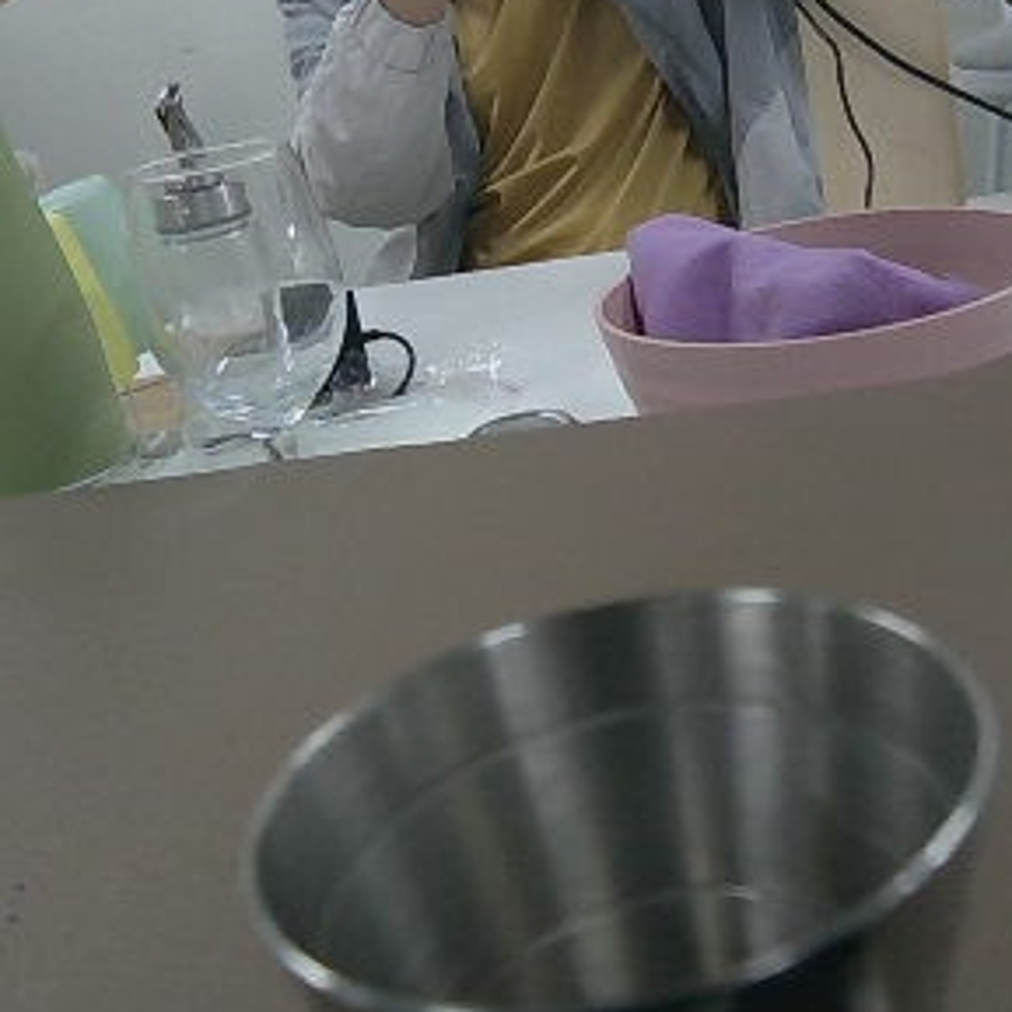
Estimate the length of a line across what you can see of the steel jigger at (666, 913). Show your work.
Real span ≈ 4.2 cm
Edges: (260, 913), (961, 913)
Span in pixels = 961 - 260 = 701 px
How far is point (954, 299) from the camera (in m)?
0.64
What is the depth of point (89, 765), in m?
0.36
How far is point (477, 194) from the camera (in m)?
1.52
